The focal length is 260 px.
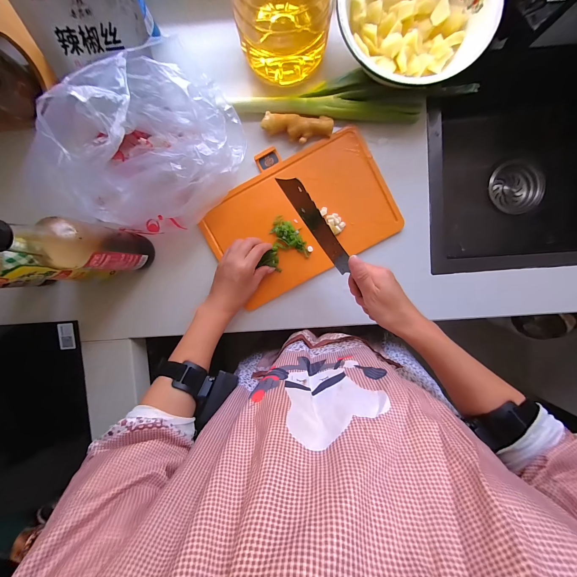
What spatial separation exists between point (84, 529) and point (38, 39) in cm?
60.3

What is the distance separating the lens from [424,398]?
230mm

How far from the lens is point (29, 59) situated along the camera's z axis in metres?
0.389

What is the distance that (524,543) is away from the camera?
0.119 meters

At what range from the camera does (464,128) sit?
81.3cm

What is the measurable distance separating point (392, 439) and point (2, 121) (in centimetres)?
77.0

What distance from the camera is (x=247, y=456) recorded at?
0.194m

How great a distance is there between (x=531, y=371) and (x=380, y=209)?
64.83 inches

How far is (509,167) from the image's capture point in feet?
2.293

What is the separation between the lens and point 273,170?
0.453 m

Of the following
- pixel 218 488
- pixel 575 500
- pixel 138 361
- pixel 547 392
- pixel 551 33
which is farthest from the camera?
pixel 547 392

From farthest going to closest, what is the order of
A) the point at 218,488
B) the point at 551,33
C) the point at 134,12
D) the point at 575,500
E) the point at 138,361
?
1. the point at 551,33
2. the point at 138,361
3. the point at 134,12
4. the point at 575,500
5. the point at 218,488

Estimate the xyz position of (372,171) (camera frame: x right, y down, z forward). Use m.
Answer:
(0.149, -0.207, 0.452)

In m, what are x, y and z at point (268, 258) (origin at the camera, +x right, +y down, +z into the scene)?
(-0.035, -0.052, 0.448)

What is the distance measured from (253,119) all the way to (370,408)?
471 millimetres

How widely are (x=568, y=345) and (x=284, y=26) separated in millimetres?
1774

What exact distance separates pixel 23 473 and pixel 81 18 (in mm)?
787

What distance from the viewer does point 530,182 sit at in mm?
693

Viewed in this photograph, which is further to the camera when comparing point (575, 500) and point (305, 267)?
point (305, 267)

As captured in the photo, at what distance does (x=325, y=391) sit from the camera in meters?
0.261

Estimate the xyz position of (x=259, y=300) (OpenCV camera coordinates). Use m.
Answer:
(-0.054, 0.021, 0.467)

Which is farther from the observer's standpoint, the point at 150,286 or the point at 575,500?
the point at 150,286

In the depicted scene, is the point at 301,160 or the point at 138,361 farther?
the point at 138,361
